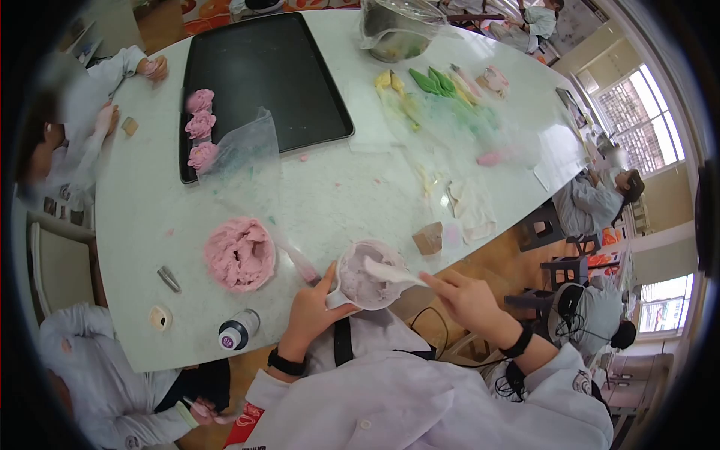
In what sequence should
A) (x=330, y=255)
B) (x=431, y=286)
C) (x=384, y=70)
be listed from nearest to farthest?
(x=431, y=286), (x=330, y=255), (x=384, y=70)

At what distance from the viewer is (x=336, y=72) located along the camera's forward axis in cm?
52.4

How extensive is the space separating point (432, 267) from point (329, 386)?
1.124 ft

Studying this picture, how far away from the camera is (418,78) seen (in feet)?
1.935

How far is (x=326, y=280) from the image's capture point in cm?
35.6

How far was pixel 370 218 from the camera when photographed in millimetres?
468

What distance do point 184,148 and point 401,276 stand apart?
50.7 cm

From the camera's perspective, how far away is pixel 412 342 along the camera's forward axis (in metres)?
0.414

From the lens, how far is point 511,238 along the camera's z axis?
1.562 meters

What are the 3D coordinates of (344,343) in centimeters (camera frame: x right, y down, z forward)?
(-3.4, 22.2, 37.1)

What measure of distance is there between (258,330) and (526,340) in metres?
0.447

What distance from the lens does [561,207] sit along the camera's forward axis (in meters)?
1.187

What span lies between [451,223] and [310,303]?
277mm

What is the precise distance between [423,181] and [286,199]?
303 mm

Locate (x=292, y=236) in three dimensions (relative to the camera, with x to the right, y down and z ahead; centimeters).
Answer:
(-13.3, 3.2, 42.1)

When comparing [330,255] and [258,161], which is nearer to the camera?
[258,161]

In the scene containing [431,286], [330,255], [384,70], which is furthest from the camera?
[384,70]

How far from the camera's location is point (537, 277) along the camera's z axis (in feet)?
5.554

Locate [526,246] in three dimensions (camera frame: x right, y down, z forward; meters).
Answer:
(1.395, 0.231, 1.608)

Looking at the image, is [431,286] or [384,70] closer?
[431,286]

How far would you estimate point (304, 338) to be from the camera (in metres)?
0.309

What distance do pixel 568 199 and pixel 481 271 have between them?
86.7cm
